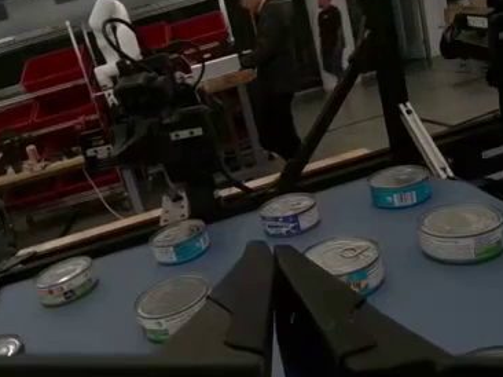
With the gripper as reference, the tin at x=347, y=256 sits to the right.
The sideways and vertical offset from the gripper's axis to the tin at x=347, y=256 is 0.102 m right and 0.168 m down.
